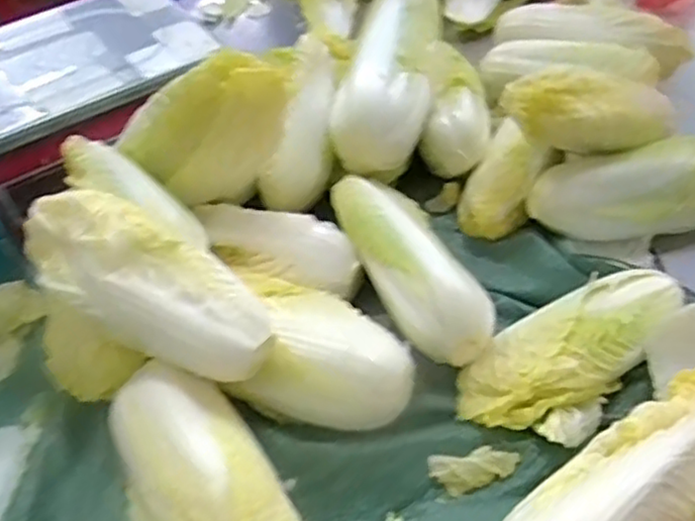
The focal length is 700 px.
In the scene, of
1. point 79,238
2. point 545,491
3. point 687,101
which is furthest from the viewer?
point 687,101

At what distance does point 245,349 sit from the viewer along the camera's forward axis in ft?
1.555

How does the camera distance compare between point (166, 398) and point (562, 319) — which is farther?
point (562, 319)

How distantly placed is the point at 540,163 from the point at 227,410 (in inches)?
14.71

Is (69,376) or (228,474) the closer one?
(228,474)

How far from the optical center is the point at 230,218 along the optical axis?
620 millimetres

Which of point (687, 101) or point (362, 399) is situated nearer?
point (362, 399)

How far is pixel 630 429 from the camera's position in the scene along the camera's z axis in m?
0.454

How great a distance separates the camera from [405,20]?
2.197 feet

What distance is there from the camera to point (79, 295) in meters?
0.492

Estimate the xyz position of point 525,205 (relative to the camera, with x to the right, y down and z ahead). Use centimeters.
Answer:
(16.3, -5.0, 64.0)

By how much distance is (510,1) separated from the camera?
98.2 centimetres

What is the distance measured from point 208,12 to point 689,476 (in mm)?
871

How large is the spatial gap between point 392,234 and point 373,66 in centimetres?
17.7

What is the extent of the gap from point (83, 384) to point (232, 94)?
0.257 m

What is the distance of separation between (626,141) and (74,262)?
459 millimetres

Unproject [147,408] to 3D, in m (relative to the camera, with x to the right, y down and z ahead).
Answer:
(-0.132, 0.098, 0.463)

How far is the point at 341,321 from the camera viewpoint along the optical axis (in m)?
0.525

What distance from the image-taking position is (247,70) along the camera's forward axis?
55.8 cm

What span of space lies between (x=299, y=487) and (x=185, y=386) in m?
0.109

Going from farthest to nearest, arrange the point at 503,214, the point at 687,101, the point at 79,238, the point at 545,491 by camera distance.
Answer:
1. the point at 687,101
2. the point at 503,214
3. the point at 79,238
4. the point at 545,491

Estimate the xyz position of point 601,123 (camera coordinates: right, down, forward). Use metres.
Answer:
(0.214, -0.115, 0.587)

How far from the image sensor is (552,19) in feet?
2.697
